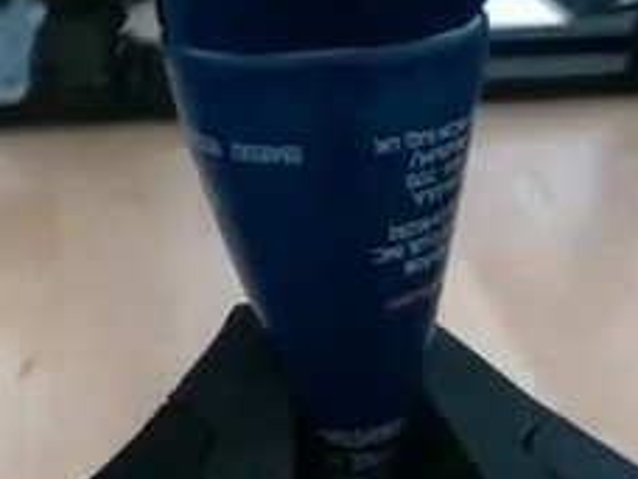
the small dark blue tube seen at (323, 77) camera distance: 0.068 m
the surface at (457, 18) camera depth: 0.069 m
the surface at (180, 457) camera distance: 0.067 m
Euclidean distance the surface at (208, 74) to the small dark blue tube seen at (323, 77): 0.010 m
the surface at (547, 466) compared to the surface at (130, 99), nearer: The surface at (547, 466)
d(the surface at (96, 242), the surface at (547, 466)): 0.379 m
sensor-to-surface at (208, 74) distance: 0.071 m
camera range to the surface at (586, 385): 0.375 m
